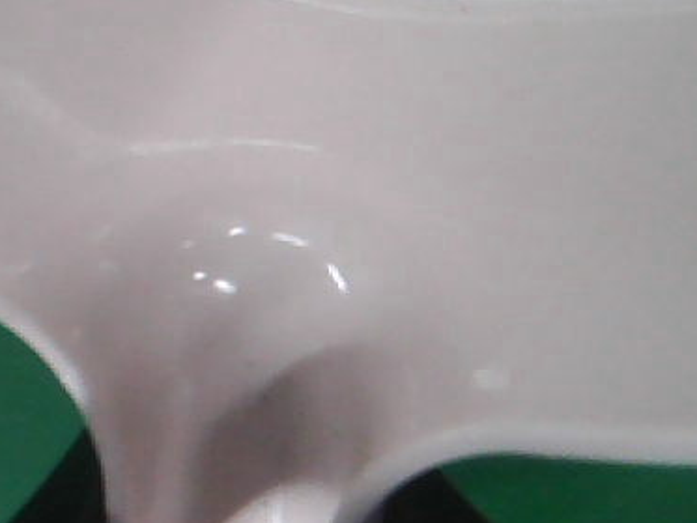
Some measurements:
From the lens, the point at 496,361 is about 11.5cm away.
The estimated depth of the point at 213,107 from the camera is 12.4cm.
In the real scene, the point at 496,361 and the point at 60,14 are separated by 7.3cm, point to point.
The estimated distance from the point at 337,381 to the point at 501,520 is 12.2cm.
